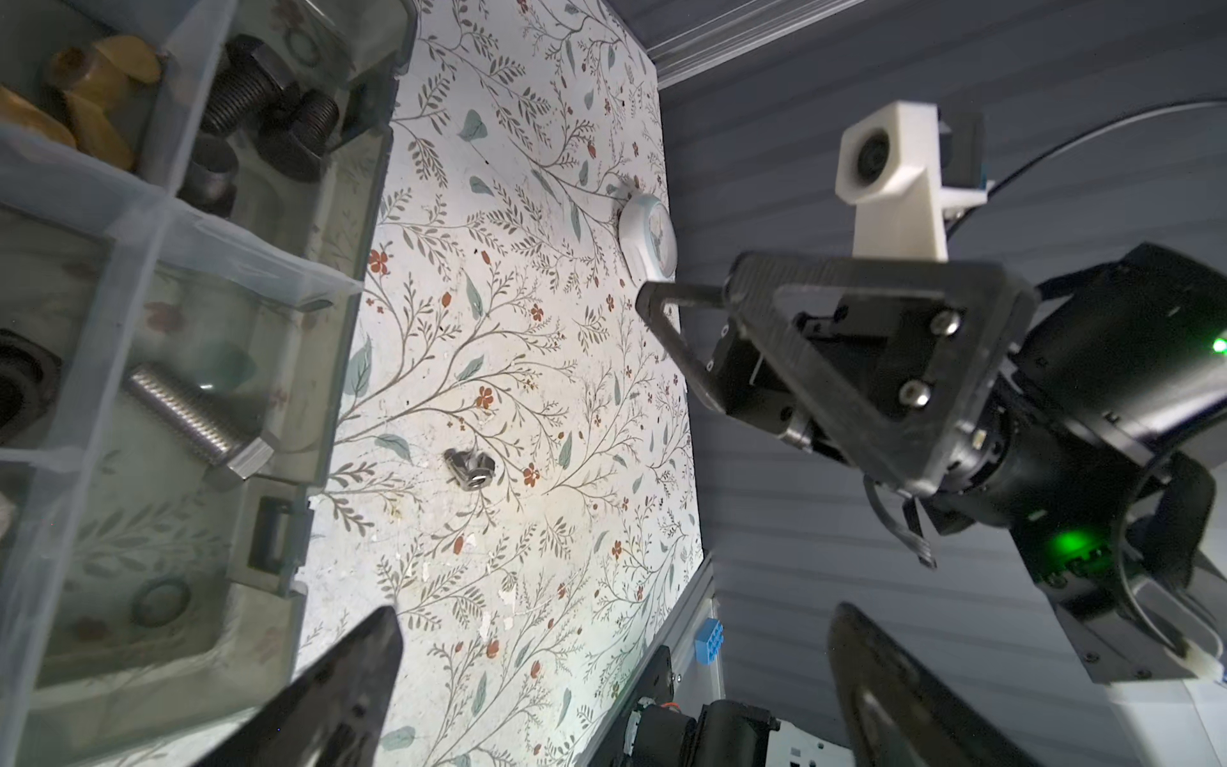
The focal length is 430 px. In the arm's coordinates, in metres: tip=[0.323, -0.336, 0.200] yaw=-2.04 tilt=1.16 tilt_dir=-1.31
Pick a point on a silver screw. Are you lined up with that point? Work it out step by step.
Silver screw: at (914, 392)
Spot straight below the gripper: (282, 568)
Offset right in the picture ≈ 0.064 m
Offset up in the picture ≈ 0.053 m
Picture right, in the arm's axes = (cos(yaw), sin(yaw)) = (cos(-2.04), sin(-2.04)) = (-0.452, -0.892)
Picture up, in the arm's axes = (-sin(yaw), cos(yaw)) = (0.892, -0.452)
Move = offset right × picture right + offset up × picture up = 0.064 × (-0.452, -0.892) + 0.053 × (0.892, -0.452) = (0.018, -0.081) m
Target = tip + move = (0.323, -0.336) + (0.018, -0.081) = (0.341, -0.417) m
Distance to move = √(0.018² + (-0.081)²) = 0.083 m
Lined up (within 0.02 m)? 0.083 ≥ 0.02, so no
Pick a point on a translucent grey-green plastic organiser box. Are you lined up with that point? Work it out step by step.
Translucent grey-green plastic organiser box: at (134, 280)
Spot straight below the gripper: (282, 568)
Offset right in the picture ≈ -0.055 m
Offset up in the picture ≈ 0.083 m
Picture right, in the arm's axes = (cos(yaw), sin(yaw)) = (cos(-2.04), sin(-2.04)) = (-0.452, -0.892)
Picture up, in the arm's axes = (-sin(yaw), cos(yaw)) = (0.892, -0.452)
Move = offset right × picture right + offset up × picture up = -0.055 × (-0.452, -0.892) + 0.083 × (0.892, -0.452) = (0.099, 0.012) m
Target = tip + move = (0.323, -0.336) + (0.099, 0.012) = (0.422, -0.324) m
Distance to move = √(0.099² + 0.012²) = 0.100 m
Lined up (within 0.02 m)? 0.100 ≥ 0.02, so no
